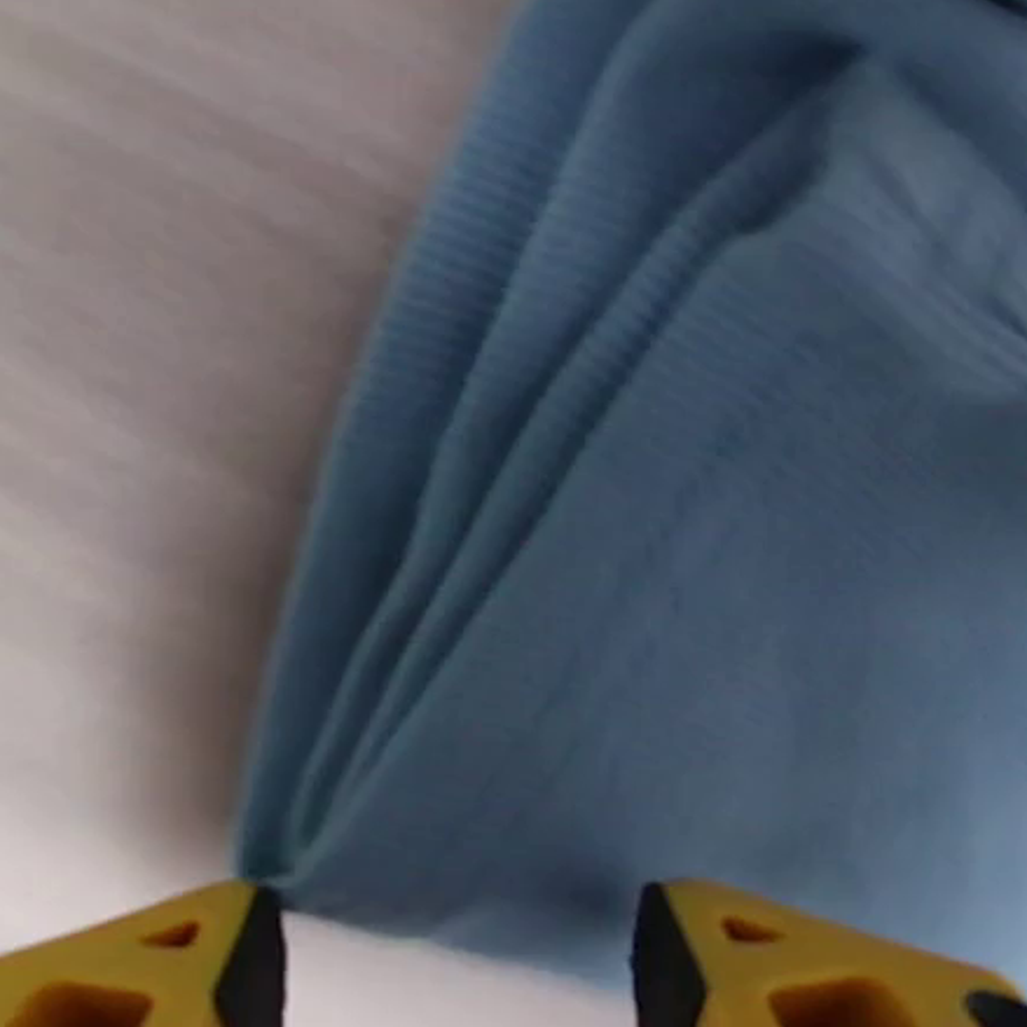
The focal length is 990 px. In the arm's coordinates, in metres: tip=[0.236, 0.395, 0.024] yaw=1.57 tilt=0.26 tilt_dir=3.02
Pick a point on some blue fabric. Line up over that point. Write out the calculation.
Blue fabric: pixel (869, 494)
Going straight down, the gripper lands at: (494, 866)
Gap right in the image: about 0.038 m
Gap up in the image: about 0.042 m
Image right, in the arm's axes = (cos(yaw), sin(yaw)) = (cos(1.57), sin(1.57)) = (0.001, 1.000)
Image up, in the arm's axes = (-sin(yaw), cos(yaw)) = (-1.000, 0.001)
Move = gap right * image right + gap up * image up = 0.038 * (0.001, 1.000) + 0.042 * (-1.000, 0.001) = (-0.042, 0.038) m
Goal = tip + move = (0.236, 0.395) + (-0.042, 0.038) = (0.194, 0.433) m
Length of the move = sqrt((-0.042)^2 + 0.038^2) = 0.057 m
Lined up before the move (within 0.02 m)? 0.057 >= 0.02, so no
